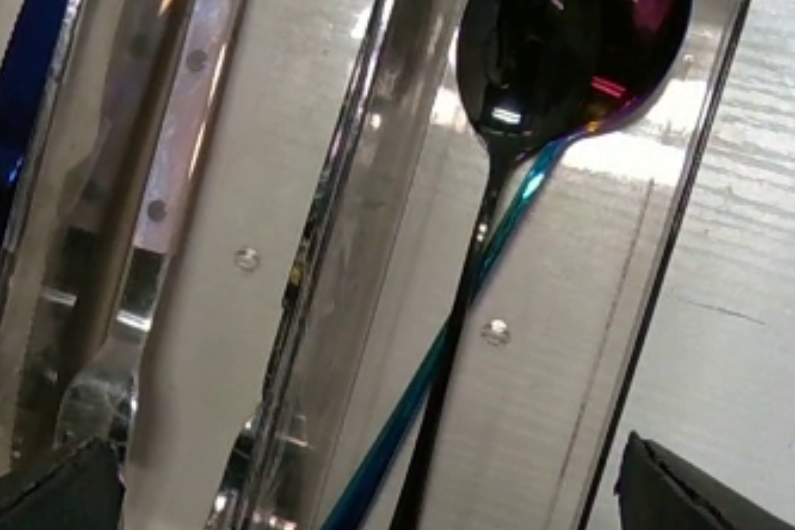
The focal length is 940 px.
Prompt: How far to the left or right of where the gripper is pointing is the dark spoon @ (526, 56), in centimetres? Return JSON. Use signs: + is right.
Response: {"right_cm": 3.6}

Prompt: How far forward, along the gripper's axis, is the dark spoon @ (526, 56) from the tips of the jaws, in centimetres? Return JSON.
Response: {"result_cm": 13.1}

